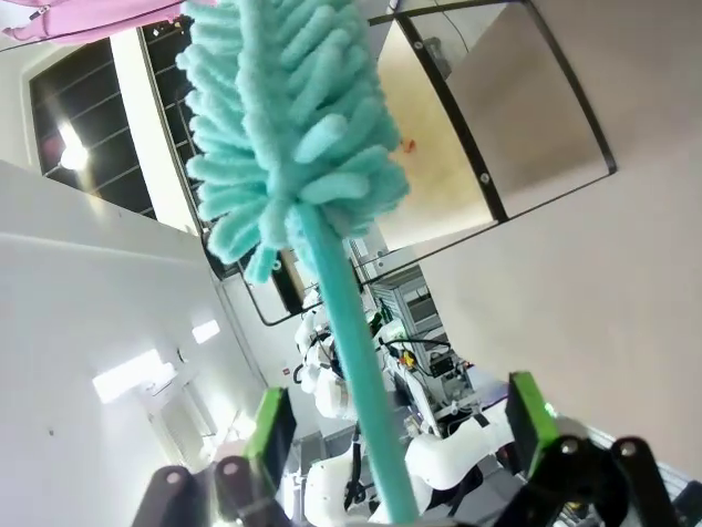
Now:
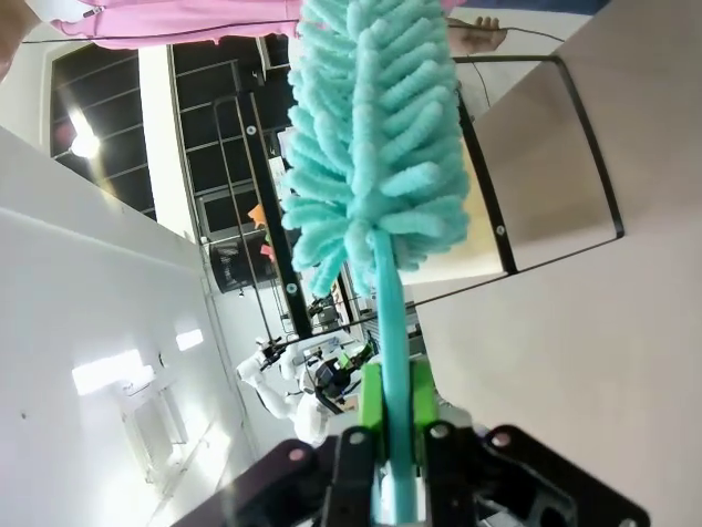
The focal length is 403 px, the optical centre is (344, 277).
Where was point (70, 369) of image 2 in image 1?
[89, 379]
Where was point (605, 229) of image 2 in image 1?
[597, 166]
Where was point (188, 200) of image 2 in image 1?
[185, 194]
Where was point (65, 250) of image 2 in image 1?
[69, 263]
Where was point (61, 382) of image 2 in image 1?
[83, 393]
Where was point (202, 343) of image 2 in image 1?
[219, 333]
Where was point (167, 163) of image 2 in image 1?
[159, 161]
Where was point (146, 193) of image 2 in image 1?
[143, 193]
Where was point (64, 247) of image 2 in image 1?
[68, 260]
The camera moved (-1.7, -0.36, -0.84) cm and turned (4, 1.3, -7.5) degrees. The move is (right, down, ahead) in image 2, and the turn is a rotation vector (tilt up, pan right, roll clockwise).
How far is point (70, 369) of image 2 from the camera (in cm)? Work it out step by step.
Match in image 1: (89, 379)
Lens distortion: too large to triangulate
Depth ≈ 211.7 cm
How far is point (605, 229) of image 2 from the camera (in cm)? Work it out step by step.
Match in image 1: (597, 166)
Lens distortion: too large to triangulate
Depth ≈ 36.5 cm
